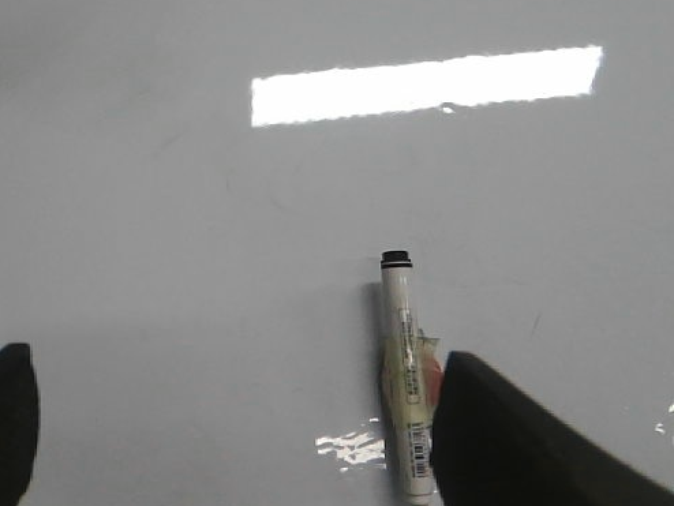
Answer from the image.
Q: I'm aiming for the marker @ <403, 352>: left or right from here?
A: The marker @ <403, 352> is positioned to the gripper's right.
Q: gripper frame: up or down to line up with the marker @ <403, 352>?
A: In gripper coordinates, pointing straight at the marker @ <403, 352> requires the gripper to move down.
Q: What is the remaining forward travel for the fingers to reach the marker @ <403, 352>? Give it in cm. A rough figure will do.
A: In the gripper's forward direction, the gap from the tips to the marker @ <403, 352> measures 18cm.
